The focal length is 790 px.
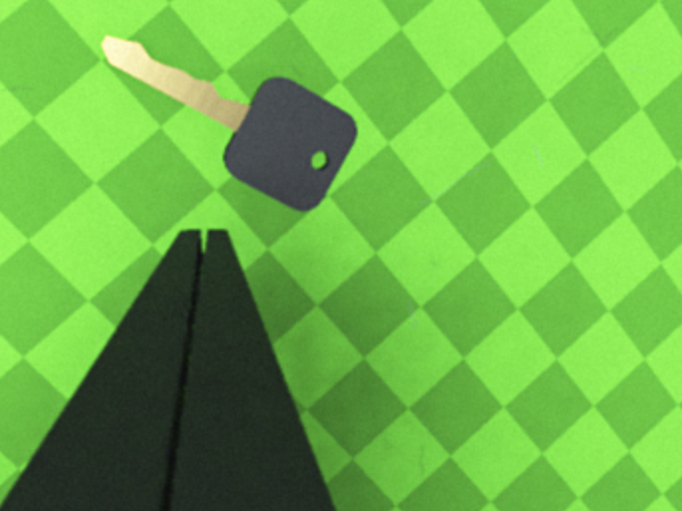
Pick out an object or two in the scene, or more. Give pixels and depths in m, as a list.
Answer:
- key (261,128): 0.167 m

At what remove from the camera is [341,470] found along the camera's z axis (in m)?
0.197

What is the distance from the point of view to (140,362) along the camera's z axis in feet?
0.287

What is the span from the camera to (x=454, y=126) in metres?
0.183

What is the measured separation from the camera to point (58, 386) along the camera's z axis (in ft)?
0.562

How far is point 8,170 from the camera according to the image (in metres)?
0.157
